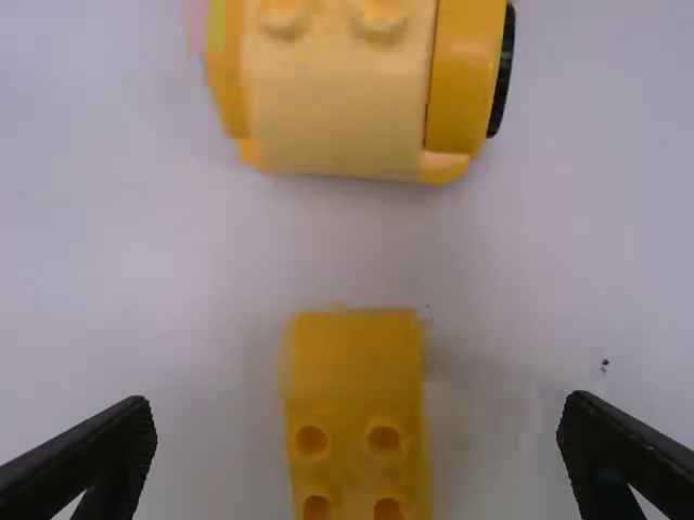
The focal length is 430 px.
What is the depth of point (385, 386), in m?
0.09
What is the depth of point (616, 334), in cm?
10.5
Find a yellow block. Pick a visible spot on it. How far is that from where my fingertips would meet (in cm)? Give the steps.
Where the fingertips would meet: pixel (358, 417), depth: about 9.5 cm
Yellow block: pixel (352, 367), depth: about 9.5 cm
Forward = object depth - fingertip depth = 9.5 - 9.5 = 0.0 cm
Right of the fingertips: about -0.1 cm
Down from the fingertips: about -1.1 cm
Total distance = sqrt(forward^2 + right^2 + down^2) = sqrt(0.0^2 + (-0.1)^2 + (-1.1)^2) = 1.1 cm
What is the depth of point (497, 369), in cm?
11.0
